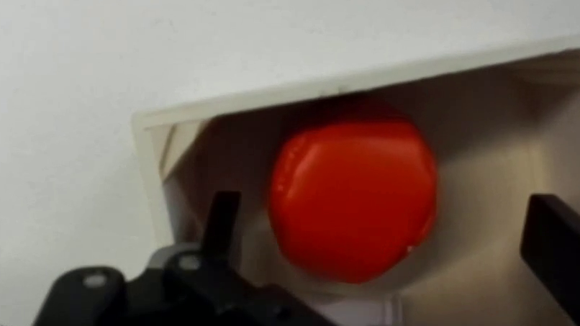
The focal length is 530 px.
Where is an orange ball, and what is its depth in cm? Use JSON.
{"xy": [352, 202], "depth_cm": 14.9}
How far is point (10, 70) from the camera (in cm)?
19.0
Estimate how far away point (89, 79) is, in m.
0.190
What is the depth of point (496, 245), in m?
0.196
